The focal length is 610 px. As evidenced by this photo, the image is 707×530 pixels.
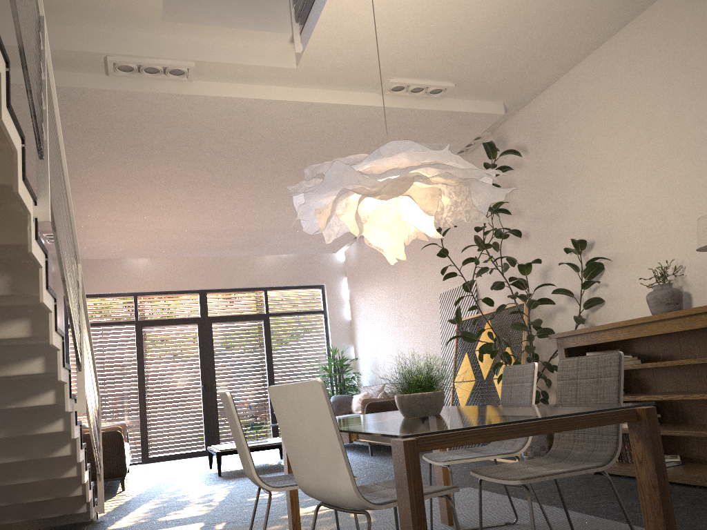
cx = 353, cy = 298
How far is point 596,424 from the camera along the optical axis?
2170mm

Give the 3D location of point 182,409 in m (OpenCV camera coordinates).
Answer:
(-2.96, 1.93, 10.61)

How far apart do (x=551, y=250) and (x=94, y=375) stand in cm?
431

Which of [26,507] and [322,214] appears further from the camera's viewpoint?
[26,507]

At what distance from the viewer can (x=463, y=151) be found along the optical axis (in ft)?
23.8

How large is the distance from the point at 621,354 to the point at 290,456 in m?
1.46

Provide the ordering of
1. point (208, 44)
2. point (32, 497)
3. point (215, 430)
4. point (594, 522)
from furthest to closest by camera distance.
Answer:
point (215, 430), point (208, 44), point (32, 497), point (594, 522)

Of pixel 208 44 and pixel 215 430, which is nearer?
pixel 208 44

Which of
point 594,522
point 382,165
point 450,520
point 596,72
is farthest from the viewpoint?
point 596,72

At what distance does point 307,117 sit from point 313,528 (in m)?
4.21

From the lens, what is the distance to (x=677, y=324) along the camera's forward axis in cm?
410

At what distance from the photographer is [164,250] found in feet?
32.9

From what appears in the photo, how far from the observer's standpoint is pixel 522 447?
3.20 meters

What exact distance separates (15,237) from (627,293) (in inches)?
175

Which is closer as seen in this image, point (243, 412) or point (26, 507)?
point (26, 507)

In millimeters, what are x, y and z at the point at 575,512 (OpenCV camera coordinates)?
(1339, 1290, 3687)

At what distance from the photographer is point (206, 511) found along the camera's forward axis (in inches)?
199

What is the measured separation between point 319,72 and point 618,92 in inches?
98.1

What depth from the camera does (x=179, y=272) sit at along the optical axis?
10.8 metres

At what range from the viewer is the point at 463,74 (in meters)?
5.46

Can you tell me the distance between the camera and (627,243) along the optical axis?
5033 mm

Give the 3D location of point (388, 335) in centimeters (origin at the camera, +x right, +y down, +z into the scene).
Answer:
(57, 61, 998)

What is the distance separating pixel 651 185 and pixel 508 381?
90.7 inches
